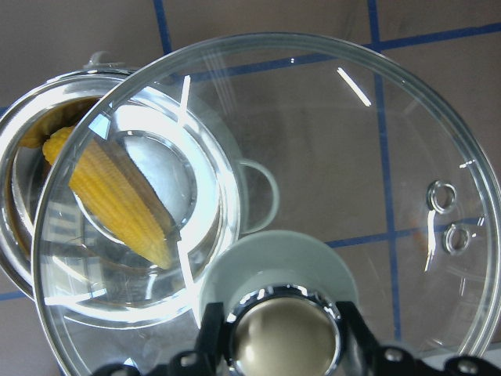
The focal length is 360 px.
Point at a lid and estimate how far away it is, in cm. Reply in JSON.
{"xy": [383, 176], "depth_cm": 45.2}
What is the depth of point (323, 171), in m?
0.498
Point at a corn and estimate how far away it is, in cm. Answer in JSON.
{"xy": [106, 192], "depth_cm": 35.1}
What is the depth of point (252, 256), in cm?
15.1
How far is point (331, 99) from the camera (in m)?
0.401
